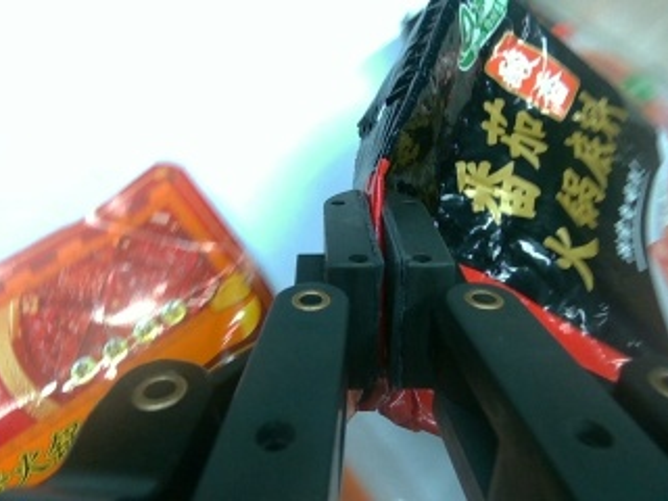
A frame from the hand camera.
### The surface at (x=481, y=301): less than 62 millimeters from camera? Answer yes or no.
no

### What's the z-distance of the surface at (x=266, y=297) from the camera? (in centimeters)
17.5 centimeters

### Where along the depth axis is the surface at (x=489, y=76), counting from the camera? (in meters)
0.158 meters

